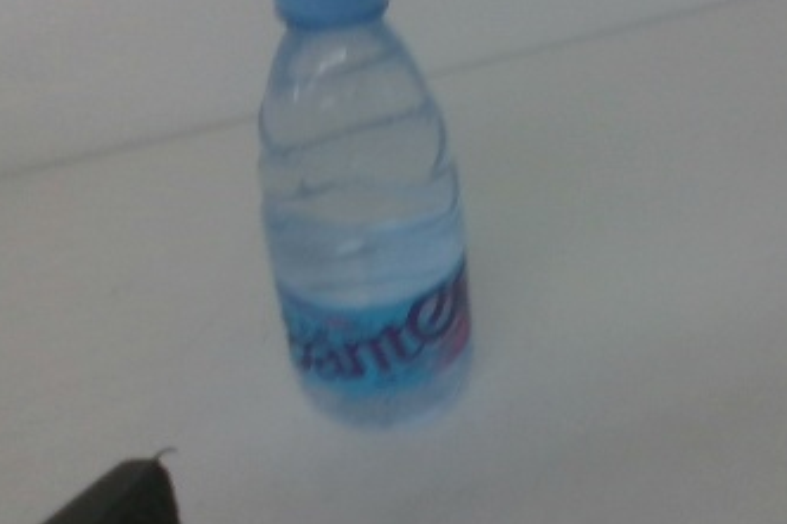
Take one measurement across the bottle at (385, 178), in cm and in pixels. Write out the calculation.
Actual size ~ 6.3 cm
Edges: (263, 192), (456, 171)
Apparent size = sqrt((456 - 263)**2 + (192 - 171)**2) = 194 px
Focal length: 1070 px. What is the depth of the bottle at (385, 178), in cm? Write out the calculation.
Depth = focal length * actual size / apparent size = 1070 * 6.3 / 194 = 34.7 cm
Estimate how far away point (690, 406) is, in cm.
37.7
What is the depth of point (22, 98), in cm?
51.8
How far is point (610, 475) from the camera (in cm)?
35.4
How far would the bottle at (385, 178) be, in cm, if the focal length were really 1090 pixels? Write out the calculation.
Depth = focal length * actual size / apparent size = 1090 * 6.3 / 194 = 35.4 cm
